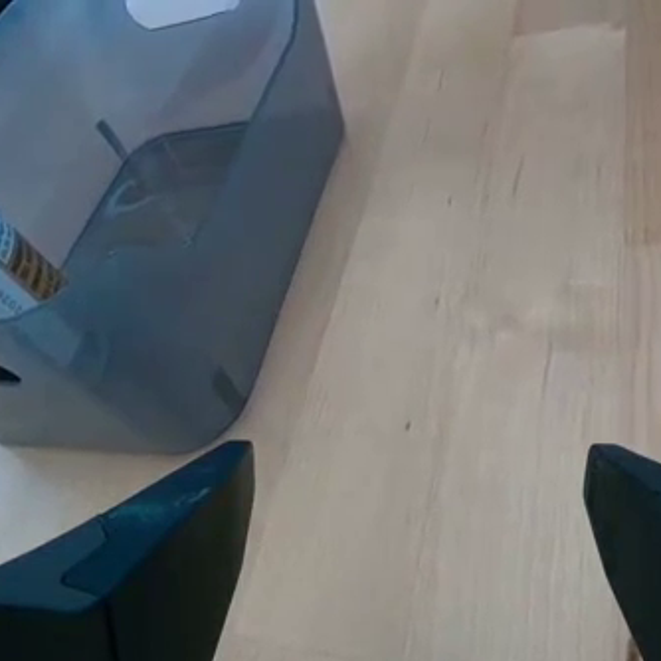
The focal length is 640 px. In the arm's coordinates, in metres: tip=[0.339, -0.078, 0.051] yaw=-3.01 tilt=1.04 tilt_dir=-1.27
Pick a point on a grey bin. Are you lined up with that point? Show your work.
Grey bin: pixel (147, 139)
Going straight down, the gripper lands at: (459, 594)
Offset right in the image ≈ -0.132 m
Offset up in the image ≈ 0.238 m
Image right, in the arm's axes = (cos(yaw), sin(yaw)) = (cos(-3.01), sin(-3.01)) = (-0.991, -0.131)
Image up, in the arm's axes = (-sin(yaw), cos(yaw)) = (0.131, -0.991)
Move = offset right * image right + offset up * image up = -0.132 * (-0.991, -0.131) + 0.238 * (0.131, -0.991) = (0.162, -0.219) m
Goal = tip + move = (0.339, -0.078) + (0.162, -0.219) = (0.501, -0.297) m
Length of the move = sqrt(0.162^2 + (-0.219)^2) = 0.272 m
Lined up (within 0.02 m)? 0.272 >= 0.02, so no
